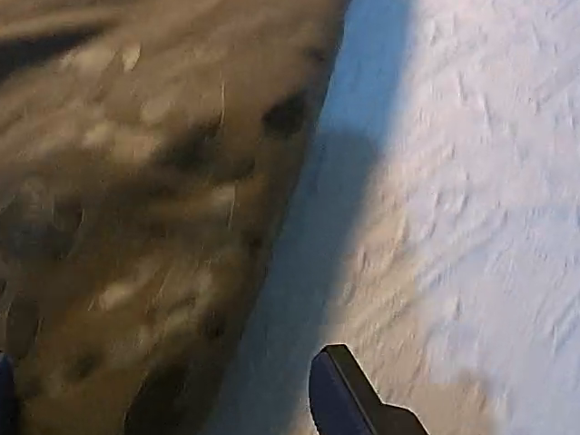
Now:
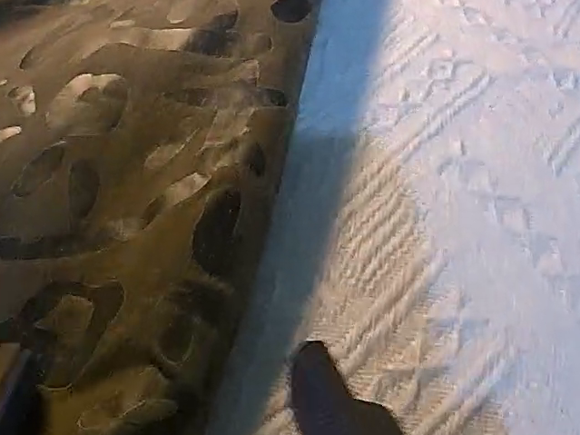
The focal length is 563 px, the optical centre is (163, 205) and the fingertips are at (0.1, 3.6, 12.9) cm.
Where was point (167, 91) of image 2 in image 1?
[125, 220]
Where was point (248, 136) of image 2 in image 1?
[209, 291]
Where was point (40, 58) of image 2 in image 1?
out of view
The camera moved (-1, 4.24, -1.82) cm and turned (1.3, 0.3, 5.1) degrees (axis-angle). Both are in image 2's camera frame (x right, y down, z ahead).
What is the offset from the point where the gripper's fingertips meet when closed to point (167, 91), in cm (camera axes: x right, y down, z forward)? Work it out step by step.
In image 1: (125, 220)
Lens distortion: small
Without the rotation = (125, 220) rotated by (-1.3, -0.3, -5.1) degrees = (124, 236)
Parallax in y = 236 - 91 = 145 px
Pixels from centre = 236 - 205 = 31 px
Depth = (focal length × move down - pixels from centre × move ahead) / parallax = (563 × 4.24 - 31 × (-1.82)) / 145 = (2387.12 - (-56.42)) / 145 = 2443.54 / 145 = 16.9 cm
Right of the camera = (x - centre x) × depth / focal length = (167 - 163) × 16.9 / 563 = 0.1 cm
Down from the camera = (y - centre y) × depth / focal length = (91 - 205) × 16.9 / 563 = -3.4 cm
Offset = (right, down, depth) - fingertips = (0.1, -3.4, 16.9) - (0.1, 3.6, 12.9) = (0.0, -7.0, 4.0) cm
Is that point where the fingertips would close? no
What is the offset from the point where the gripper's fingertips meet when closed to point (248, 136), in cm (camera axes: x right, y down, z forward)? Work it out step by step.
In image 1: (209, 291)
Lens distortion: small
Without the rotation = (209, 291) rotated by (-1.3, -0.3, -5.1) degrees = (214, 300)
Parallax in y = 300 - 136 = 164 px
Pixels from centre = 300 - 205 = 95 px
Depth = (focal length × move down - pixels from centre × move ahead) / parallax = (563 × 4.24 - 95 × (-1.82)) / 164 = (2387.12 - (-172.9)) / 164 = 2560.02 / 164 = 15.6 cm
Right of the camera = (x - centre x) × depth / focal length = (248 - 163) × 15.6 / 563 = 2.4 cm
Down from the camera = (y - centre y) × depth / focal length = (136 - 205) × 15.6 / 563 = -1.9 cm
Offset = (right, down, depth) - fingertips = (2.4, -1.9, 15.6) - (0.1, 3.6, 12.9) = (2.3, -5.5, 2.7) cm
Is that point where the fingertips would close? no
